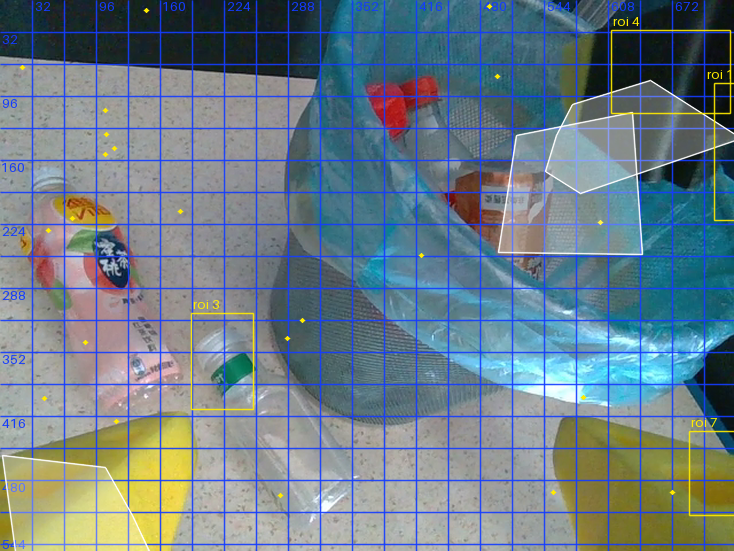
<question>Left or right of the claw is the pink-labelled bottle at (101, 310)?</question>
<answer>left</answer>
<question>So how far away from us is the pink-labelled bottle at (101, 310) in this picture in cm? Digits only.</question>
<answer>32.1</answer>
